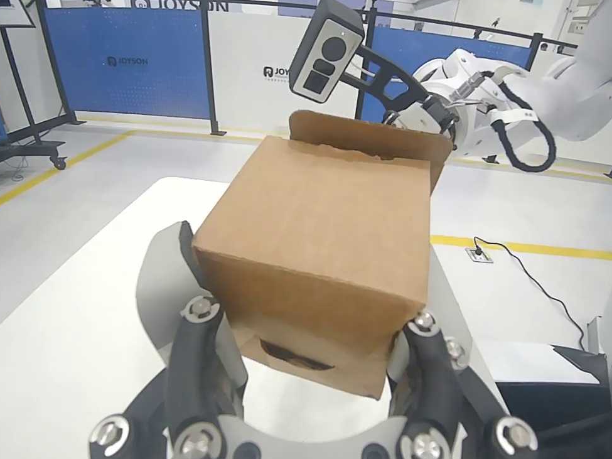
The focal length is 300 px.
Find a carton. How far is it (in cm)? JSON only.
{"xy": [319, 222], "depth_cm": 10.2}
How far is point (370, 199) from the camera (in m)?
0.112
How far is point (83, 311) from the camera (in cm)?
36.5
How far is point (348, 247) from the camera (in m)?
0.096
